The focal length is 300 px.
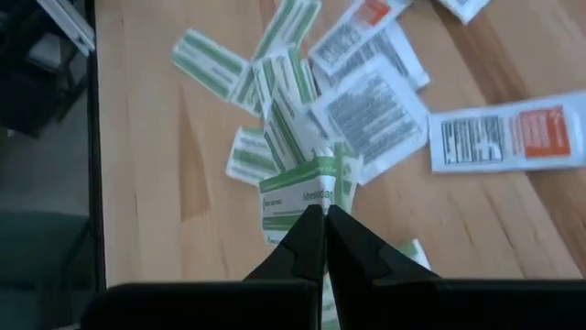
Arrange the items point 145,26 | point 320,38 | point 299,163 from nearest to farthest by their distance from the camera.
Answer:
point 299,163 → point 320,38 → point 145,26

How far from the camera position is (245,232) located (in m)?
0.196

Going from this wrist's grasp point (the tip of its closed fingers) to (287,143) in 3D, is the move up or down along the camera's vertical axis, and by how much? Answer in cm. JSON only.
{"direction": "up", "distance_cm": 2.8}

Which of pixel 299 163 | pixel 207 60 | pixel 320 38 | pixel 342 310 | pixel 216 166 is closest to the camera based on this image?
pixel 342 310

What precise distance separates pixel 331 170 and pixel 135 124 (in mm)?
238

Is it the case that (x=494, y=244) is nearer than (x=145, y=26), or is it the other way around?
(x=494, y=244)

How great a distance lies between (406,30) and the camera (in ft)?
0.549

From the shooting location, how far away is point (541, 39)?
5.34 inches

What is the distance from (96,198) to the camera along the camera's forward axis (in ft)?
0.943

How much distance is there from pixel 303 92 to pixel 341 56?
1.26 inches

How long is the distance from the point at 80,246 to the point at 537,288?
33.5cm

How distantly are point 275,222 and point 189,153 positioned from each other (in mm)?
128

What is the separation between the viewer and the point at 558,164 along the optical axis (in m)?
0.124

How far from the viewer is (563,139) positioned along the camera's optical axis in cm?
12.4

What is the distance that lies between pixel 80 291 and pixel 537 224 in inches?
12.84

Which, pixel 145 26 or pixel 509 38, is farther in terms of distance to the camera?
pixel 145 26

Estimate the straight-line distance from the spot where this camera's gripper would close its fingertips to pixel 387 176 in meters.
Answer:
0.063

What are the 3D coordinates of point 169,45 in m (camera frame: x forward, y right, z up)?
(0.276, -0.120, 0.112)

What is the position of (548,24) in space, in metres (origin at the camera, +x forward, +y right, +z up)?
(0.135, 0.116, 0.065)

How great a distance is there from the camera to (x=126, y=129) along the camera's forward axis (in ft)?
0.935

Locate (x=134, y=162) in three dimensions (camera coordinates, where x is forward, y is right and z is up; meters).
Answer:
(0.270, -0.150, 0.002)

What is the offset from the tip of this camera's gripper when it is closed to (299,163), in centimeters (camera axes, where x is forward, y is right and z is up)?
(1.4, -1.0, 1.9)

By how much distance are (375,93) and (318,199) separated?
0.270 feet

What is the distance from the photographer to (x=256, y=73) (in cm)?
21.4

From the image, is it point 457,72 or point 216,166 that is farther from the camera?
point 216,166

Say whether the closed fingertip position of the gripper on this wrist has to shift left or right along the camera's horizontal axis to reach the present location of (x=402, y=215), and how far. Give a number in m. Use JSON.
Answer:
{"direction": "right", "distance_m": 0.043}

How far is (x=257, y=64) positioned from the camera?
216mm
